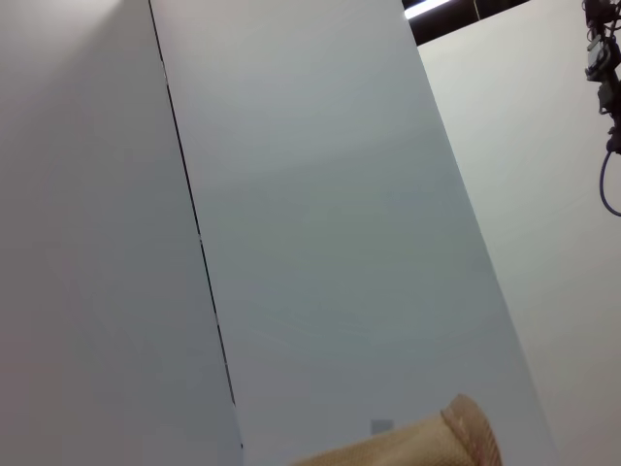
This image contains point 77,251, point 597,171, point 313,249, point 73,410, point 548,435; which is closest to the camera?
point 73,410

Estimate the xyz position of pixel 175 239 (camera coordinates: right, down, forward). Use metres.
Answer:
(-0.192, 0.006, 0.880)

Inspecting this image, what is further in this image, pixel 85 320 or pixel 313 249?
pixel 313 249

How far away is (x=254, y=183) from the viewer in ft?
3.10

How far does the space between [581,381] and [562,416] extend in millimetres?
119

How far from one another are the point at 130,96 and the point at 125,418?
47.4cm

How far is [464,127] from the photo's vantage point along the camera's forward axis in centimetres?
195.8

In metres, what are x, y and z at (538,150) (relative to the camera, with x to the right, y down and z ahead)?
(0.740, -0.268, 1.885)

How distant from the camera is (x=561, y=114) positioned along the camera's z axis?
1.88 metres

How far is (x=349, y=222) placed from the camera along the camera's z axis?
0.89 metres

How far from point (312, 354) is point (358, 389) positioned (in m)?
0.08

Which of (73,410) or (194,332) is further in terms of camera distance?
(194,332)

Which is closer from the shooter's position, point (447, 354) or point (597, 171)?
point (447, 354)

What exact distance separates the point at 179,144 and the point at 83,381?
1.584 ft

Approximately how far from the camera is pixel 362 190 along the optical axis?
2.931 feet

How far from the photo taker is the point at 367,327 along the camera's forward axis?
2.818 ft

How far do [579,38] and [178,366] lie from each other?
1.73 metres

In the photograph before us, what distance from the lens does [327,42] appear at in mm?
944

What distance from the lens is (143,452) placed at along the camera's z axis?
0.66 meters

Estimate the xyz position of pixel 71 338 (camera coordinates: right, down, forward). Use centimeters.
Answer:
(-24.0, 10.6, 61.5)

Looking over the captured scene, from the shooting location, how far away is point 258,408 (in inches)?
34.70

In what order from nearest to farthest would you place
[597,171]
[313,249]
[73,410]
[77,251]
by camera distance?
[73,410] → [77,251] → [313,249] → [597,171]

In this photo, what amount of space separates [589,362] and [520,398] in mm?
1108
